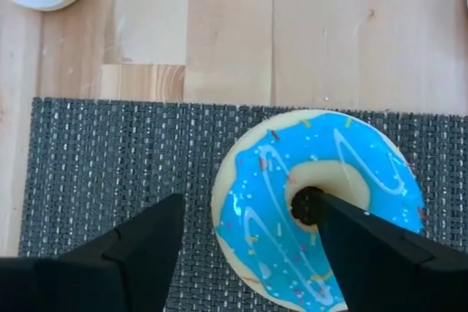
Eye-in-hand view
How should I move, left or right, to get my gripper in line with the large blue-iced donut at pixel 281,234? Right
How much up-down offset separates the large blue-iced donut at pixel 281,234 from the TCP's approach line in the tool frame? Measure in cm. 0.7 centimetres down
